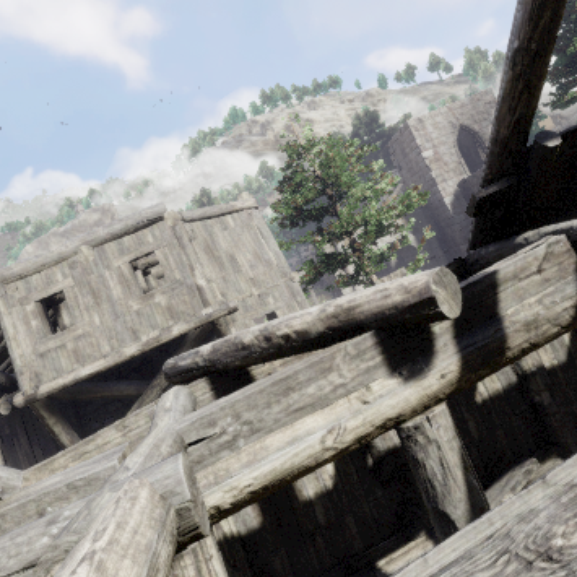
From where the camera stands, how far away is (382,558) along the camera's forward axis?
7419 millimetres

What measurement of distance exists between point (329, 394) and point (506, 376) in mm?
4041

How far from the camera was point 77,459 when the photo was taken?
6876 millimetres

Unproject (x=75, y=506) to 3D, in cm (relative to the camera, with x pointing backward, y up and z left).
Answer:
(-306, -113, 113)

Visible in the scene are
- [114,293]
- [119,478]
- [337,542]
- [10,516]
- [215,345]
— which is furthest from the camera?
[114,293]

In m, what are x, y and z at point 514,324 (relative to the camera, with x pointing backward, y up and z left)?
(-4.99, -0.31, -2.15)

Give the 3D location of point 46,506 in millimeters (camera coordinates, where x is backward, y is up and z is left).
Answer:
(-4367, -1606, 1839)

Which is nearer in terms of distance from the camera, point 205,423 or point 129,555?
point 129,555

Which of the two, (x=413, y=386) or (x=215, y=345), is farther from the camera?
(x=215, y=345)

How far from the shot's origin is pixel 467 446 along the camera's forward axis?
7674mm

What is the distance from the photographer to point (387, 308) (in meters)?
4.70

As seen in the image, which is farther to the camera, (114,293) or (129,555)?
(114,293)

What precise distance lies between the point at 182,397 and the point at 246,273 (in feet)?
32.0

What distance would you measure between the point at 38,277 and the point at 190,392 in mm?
8134

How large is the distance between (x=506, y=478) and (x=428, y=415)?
3231mm

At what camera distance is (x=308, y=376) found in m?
4.81

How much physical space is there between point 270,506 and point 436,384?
11.3ft

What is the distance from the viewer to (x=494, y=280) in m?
5.04

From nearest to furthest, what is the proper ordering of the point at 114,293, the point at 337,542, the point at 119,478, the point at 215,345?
the point at 119,478 < the point at 215,345 < the point at 337,542 < the point at 114,293

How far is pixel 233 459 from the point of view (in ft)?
15.2

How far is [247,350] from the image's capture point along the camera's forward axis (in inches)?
249

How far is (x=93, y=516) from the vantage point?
8.67 ft

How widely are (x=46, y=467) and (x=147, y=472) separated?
446cm
